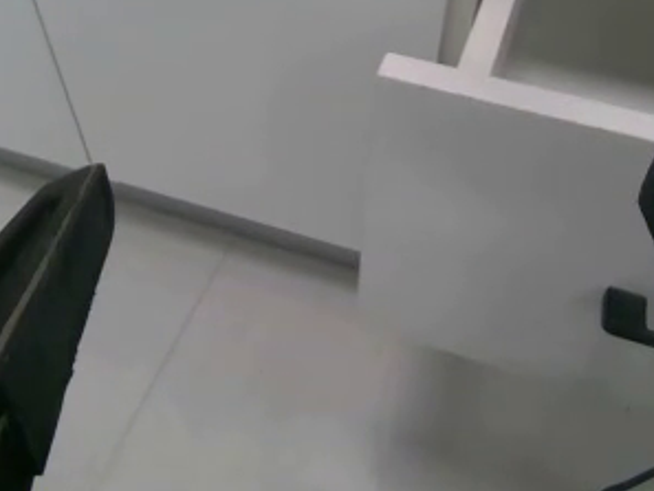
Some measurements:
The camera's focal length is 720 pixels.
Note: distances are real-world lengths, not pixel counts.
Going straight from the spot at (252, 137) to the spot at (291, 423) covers 311 mm.
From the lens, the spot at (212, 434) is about 788 mm away.
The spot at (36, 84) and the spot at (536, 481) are 663 mm apart.
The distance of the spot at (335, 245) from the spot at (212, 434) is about 242 mm.
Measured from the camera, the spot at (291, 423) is 795 mm away.
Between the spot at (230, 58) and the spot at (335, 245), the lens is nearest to the spot at (230, 58).
